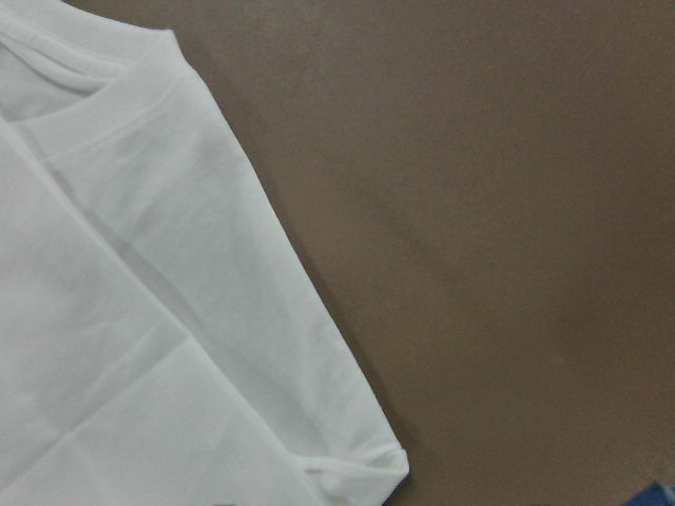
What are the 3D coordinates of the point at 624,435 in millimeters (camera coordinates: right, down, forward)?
(105, 68, 178)

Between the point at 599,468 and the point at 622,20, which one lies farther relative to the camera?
the point at 622,20

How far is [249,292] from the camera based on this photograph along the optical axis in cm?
19.4

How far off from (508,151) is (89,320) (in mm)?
182

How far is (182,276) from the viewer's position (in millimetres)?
196

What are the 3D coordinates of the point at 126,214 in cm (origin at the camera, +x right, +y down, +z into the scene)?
(-8.8, -1.5, 20.1)

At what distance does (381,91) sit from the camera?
0.20 m

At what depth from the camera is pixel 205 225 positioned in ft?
0.65

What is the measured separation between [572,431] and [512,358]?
0.03 metres

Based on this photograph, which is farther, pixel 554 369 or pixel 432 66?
pixel 432 66

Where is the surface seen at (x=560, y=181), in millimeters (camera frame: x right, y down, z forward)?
(88, -28, 193)

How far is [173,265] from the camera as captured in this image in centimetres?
19.7

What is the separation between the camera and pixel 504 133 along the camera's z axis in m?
0.20

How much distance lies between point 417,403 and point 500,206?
0.08 meters

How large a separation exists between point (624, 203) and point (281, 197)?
0.14 meters

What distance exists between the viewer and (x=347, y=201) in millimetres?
199

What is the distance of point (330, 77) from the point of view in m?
0.21

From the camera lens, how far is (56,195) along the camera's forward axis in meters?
0.20

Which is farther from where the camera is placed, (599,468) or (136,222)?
(136,222)

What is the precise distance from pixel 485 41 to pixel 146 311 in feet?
0.58

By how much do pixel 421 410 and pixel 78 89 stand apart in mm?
198
